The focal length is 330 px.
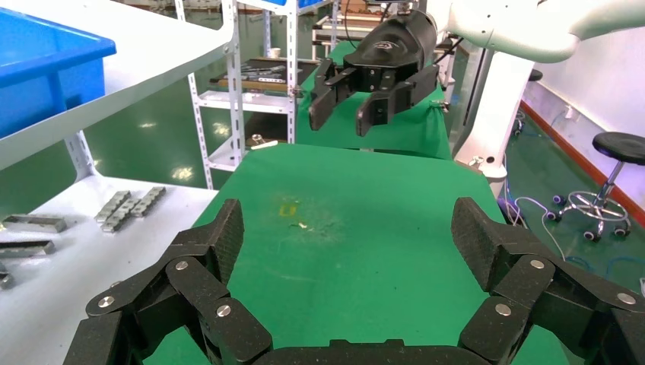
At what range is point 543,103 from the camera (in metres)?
3.140

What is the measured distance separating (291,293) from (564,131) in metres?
3.235

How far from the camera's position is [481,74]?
5.139 feet

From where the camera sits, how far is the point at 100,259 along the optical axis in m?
0.627

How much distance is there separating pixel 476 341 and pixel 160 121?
3.164m

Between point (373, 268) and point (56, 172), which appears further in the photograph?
point (56, 172)

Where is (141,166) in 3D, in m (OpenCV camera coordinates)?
(-1.238, -0.139, 2.237)

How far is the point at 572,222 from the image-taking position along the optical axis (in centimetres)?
204.6

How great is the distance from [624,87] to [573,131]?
485mm

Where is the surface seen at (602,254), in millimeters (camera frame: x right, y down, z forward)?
(1556, 379, 1830)

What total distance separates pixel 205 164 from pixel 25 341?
114.8cm

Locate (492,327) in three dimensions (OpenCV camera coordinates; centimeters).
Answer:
(4.1, 3.4, 7.9)

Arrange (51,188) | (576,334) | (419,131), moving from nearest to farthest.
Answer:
(576,334) < (419,131) < (51,188)

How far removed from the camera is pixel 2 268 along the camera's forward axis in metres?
0.602

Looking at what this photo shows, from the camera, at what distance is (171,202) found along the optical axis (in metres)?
0.787

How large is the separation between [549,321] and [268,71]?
1622 mm

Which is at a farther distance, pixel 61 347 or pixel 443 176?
pixel 443 176

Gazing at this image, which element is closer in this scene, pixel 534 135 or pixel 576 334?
pixel 576 334

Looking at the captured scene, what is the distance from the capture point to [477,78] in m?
1.596

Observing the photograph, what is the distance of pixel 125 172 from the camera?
7.125ft

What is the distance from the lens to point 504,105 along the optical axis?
1.600 metres

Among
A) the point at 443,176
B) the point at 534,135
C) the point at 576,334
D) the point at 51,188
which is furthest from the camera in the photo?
the point at 534,135

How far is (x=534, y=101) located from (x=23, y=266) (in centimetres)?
391.1
